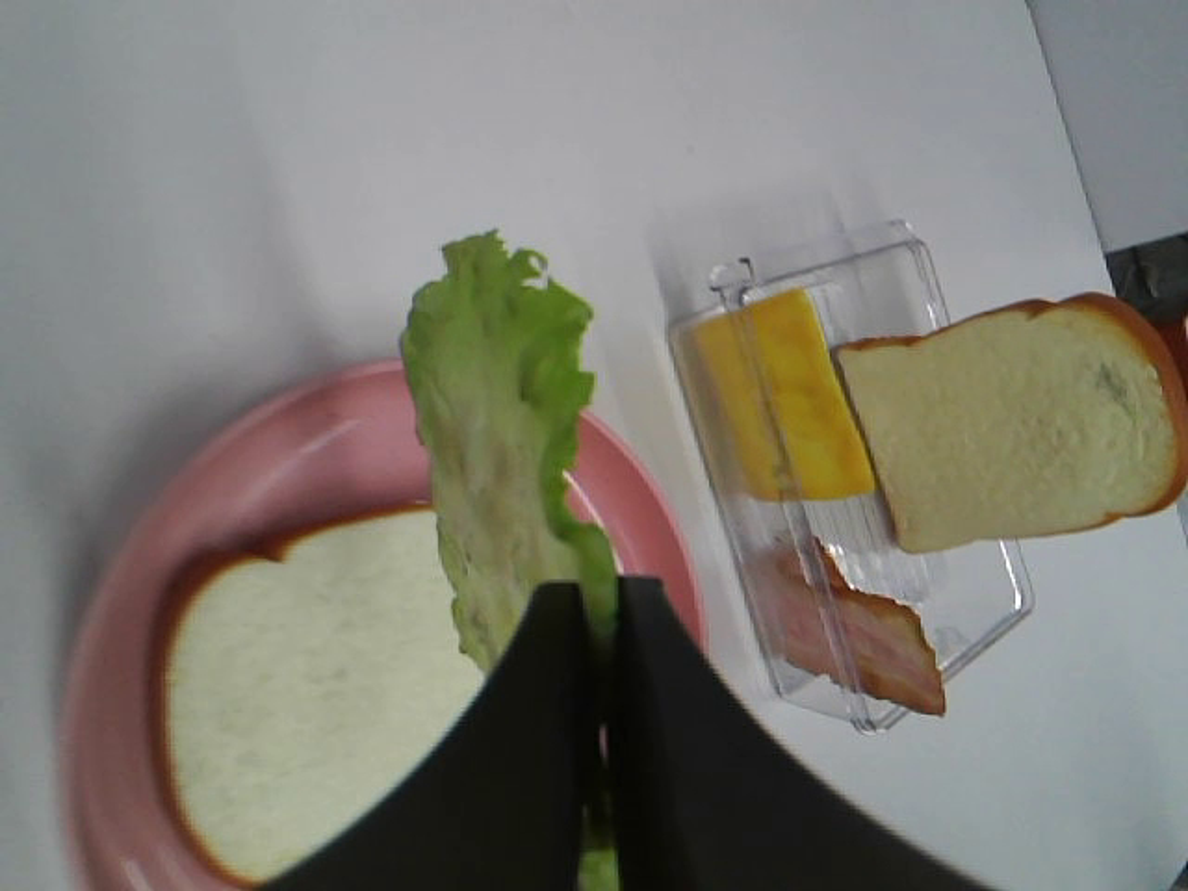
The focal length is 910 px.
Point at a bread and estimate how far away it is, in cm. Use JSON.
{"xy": [1033, 418], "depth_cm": 39.7}
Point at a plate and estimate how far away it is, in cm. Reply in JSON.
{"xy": [323, 453], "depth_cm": 29.6}
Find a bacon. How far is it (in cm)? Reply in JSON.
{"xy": [893, 654], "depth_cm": 33.5}
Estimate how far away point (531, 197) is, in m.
0.37
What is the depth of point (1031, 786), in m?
0.50
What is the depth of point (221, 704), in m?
0.25
